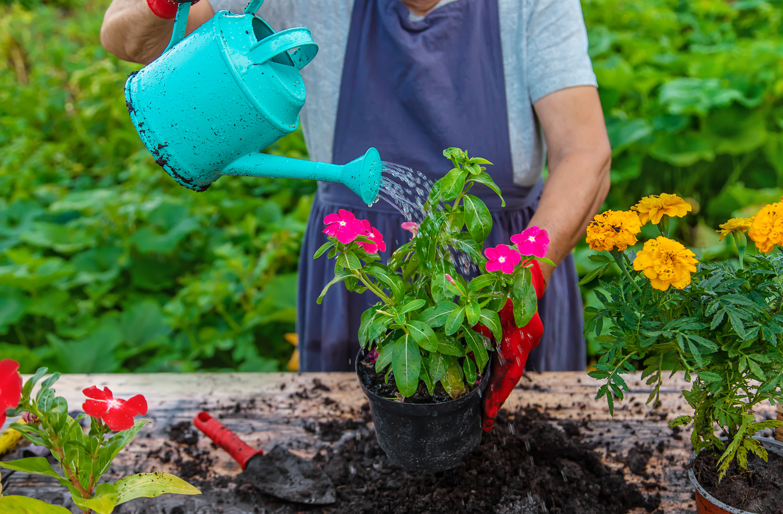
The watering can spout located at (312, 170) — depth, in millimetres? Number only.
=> 788
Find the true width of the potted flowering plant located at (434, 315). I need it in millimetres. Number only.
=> 209
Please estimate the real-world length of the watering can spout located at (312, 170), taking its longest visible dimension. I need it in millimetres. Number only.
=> 152
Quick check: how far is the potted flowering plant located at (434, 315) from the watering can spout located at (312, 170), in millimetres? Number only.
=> 187
